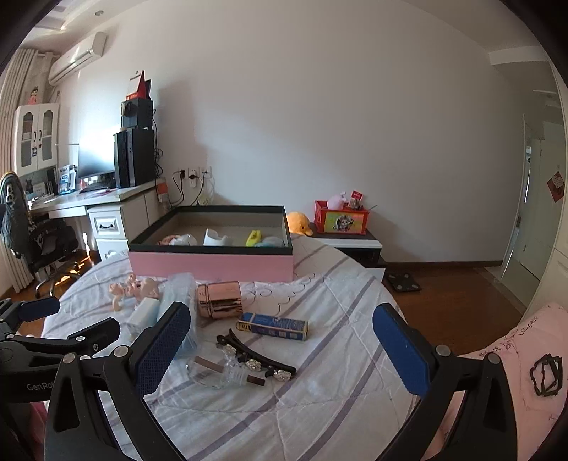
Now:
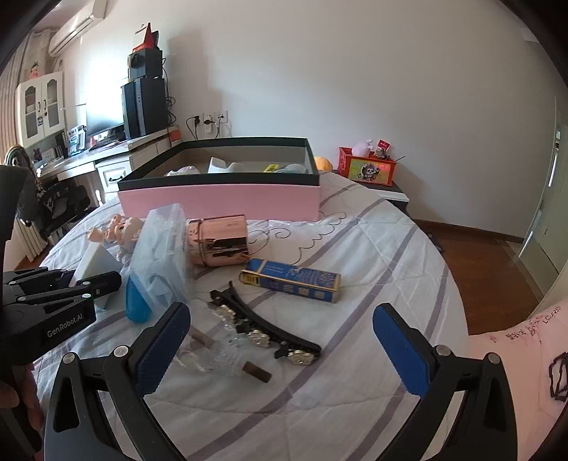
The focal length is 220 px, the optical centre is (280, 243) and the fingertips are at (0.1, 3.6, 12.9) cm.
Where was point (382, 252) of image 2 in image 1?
[342, 303]
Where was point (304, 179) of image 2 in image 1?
[281, 251]
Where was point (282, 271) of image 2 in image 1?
[266, 320]
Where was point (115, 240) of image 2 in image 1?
[134, 295]
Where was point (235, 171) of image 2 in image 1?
[226, 244]
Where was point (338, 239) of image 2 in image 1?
[308, 295]
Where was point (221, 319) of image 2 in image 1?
[227, 354]
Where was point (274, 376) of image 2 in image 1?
[266, 388]
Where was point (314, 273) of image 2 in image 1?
[289, 321]
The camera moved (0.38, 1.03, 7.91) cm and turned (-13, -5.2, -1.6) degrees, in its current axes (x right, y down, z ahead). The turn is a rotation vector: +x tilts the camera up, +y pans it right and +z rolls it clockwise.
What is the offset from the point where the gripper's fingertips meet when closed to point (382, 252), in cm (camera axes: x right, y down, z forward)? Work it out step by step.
Same point in image 1: (342, 303)
Lens distortion: too large to triangulate
Estimated depth ~ 21.0 cm
Right of the camera ~ 10.6 cm
Down from the camera ~ 1.0 cm
From the fingertips = (right, down, depth) - fingertips = (10.6, 1.0, 21.0) - (0.1, 3.6, 12.9) = (10.5, -2.6, 8.1) cm
Would the fingertips close on that exact spot? no
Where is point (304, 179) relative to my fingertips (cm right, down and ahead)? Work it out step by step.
Same point in image 1: (281, 251)
Lens distortion: too large to triangulate
Estimated depth ~ 23.5 cm
Right of the camera ~ 2.7 cm
Down from the camera ~ -7.0 cm
From the fingertips = (right, down, depth) - fingertips = (2.7, -7.0, 23.5) - (0.1, 3.6, 12.9) = (2.6, -10.6, 10.6) cm
Would the fingertips close on that exact spot? no
